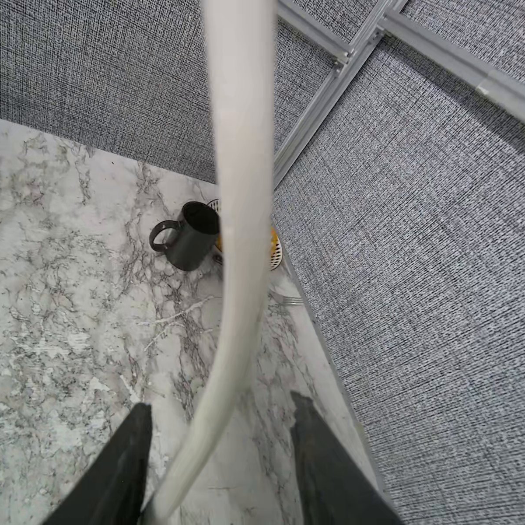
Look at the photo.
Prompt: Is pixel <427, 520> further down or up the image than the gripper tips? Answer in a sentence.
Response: In the image, pixel <427, 520> appears further down.

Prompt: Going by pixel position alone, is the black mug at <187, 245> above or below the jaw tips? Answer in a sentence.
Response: In the picture, the black mug at <187, 245> is above the jaw tips.

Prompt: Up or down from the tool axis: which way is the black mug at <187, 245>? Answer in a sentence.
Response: It's down.

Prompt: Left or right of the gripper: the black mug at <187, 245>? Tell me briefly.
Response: Left, no doubt.

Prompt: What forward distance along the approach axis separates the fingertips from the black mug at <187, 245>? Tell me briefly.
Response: About 40.8cm.

